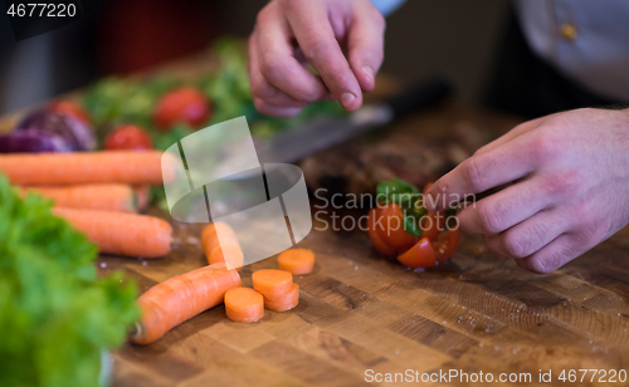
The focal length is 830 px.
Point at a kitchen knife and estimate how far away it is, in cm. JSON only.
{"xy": [346, 125], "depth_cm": 83.9}
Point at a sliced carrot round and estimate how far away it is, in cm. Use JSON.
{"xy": [272, 282], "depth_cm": 57.7}
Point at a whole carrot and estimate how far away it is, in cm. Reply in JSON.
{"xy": [121, 231], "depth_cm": 62.8}
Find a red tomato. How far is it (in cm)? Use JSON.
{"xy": [181, 108], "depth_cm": 84.9}
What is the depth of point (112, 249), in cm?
63.0
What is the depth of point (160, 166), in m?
0.702
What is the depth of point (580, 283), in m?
0.604
